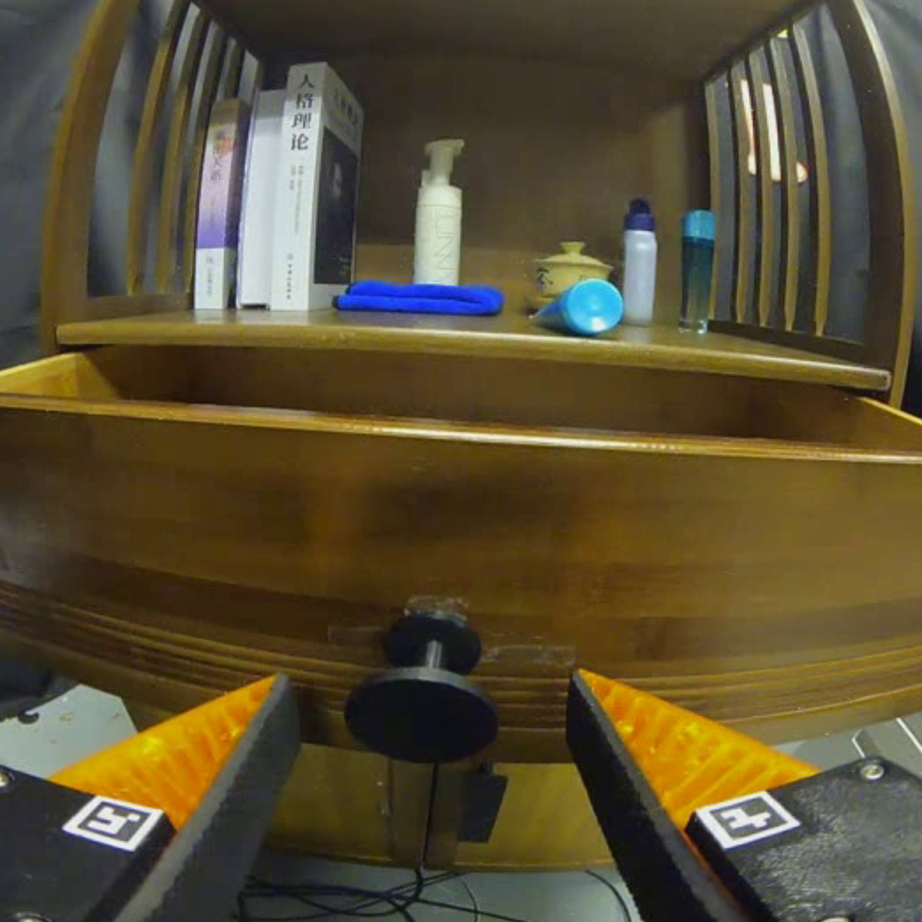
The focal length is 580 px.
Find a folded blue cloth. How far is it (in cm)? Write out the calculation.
Location: (418, 298)
Opposite edges: (341, 295), (503, 302)
Apparent size = √((503 − 341)² + (302 − 295)²) = 162 px
Real size ≈ 13.8 cm
Distance from the camera = focal length × real size ÷ apparent size = 580 × 13.8 ÷ 162 = 49.4 cm
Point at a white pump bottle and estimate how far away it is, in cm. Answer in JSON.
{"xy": [438, 212], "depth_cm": 49.3}
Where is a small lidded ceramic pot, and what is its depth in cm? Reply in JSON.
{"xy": [568, 268], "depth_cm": 48.4}
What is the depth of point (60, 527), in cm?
15.5
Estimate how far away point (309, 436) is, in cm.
13.6
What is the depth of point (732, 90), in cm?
43.1
